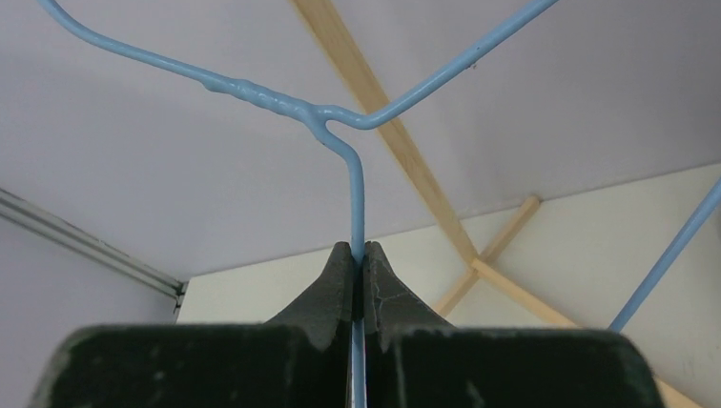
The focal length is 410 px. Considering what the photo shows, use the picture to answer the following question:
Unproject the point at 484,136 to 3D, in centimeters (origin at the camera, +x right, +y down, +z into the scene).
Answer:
(15.6, -8.5, 51.9)

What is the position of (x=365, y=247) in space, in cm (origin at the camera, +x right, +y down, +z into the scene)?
(0.2, 1.4, 13.4)

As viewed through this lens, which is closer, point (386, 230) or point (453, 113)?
point (453, 113)

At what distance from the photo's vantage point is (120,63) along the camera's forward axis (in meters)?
0.467

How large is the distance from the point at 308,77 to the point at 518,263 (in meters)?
0.376

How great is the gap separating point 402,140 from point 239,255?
0.535m

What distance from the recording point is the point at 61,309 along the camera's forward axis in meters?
0.745

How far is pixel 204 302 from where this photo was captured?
0.850 meters

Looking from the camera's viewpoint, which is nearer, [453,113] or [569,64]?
[569,64]

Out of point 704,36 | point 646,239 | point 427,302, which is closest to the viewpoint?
point 704,36

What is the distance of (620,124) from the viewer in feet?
1.591

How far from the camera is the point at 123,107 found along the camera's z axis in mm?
522

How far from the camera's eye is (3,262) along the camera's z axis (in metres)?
0.682

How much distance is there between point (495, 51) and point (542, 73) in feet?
0.200

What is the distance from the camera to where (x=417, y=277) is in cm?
64.2

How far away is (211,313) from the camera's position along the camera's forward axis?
32.39 inches

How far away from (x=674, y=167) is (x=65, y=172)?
87.9 cm

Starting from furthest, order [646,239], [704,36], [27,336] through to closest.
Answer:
[27,336]
[646,239]
[704,36]

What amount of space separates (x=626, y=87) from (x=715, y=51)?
7.9 cm

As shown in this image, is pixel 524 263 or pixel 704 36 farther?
pixel 524 263

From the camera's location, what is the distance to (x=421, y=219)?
67.4 cm

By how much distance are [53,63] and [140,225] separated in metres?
0.347

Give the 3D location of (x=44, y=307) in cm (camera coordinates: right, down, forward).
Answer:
(-55.5, 18.2, 72.1)
